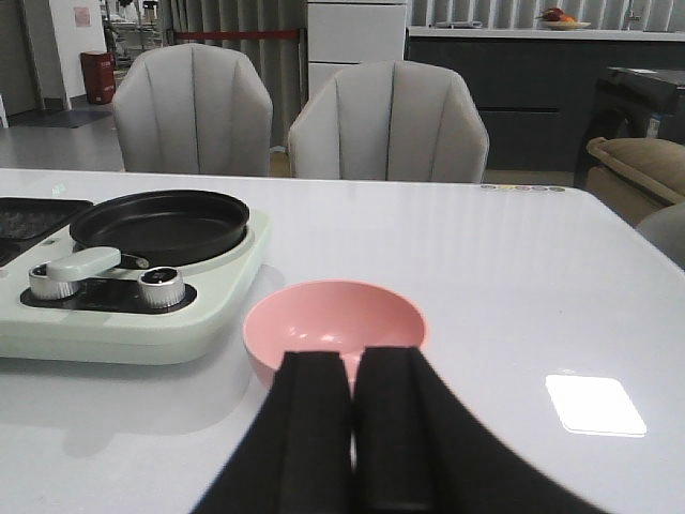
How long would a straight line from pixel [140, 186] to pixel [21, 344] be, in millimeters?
503 millimetres
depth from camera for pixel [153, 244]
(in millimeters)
500 millimetres
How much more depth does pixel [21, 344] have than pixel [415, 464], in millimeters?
304 millimetres
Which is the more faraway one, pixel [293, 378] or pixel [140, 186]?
pixel [140, 186]
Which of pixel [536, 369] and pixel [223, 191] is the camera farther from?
pixel [223, 191]
